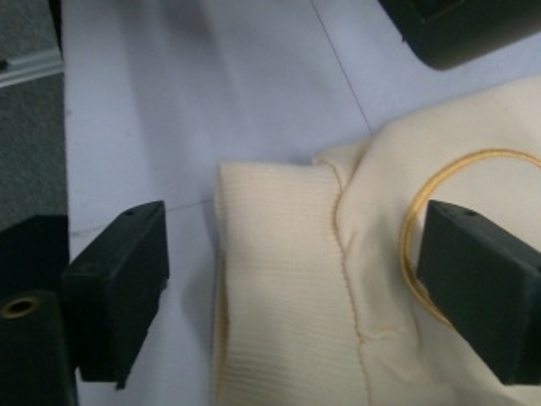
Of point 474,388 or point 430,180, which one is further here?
point 430,180

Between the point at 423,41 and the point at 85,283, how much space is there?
7.5 centimetres

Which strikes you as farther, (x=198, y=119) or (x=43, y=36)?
(x=43, y=36)

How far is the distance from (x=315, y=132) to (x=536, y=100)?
7.1cm

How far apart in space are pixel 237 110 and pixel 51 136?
38.27 inches

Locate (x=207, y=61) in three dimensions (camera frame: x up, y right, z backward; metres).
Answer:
(0.056, -0.025, -0.145)

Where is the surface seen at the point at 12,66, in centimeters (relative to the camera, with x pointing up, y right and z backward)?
(38.3, -72.5, -100.4)

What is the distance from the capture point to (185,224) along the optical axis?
119mm

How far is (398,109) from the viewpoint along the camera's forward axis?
13.4 centimetres

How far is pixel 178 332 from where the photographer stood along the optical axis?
0.347ft

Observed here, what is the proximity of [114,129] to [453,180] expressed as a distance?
0.376 feet

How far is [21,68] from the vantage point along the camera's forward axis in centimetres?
100.0

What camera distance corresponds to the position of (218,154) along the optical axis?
5.05 inches

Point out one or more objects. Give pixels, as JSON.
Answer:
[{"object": "ribbed cuff", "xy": [283, 279]}]

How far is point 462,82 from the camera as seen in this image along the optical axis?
5.44 inches

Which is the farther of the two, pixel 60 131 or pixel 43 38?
pixel 43 38

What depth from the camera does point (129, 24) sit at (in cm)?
15.4

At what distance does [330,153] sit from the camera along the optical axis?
0.119m
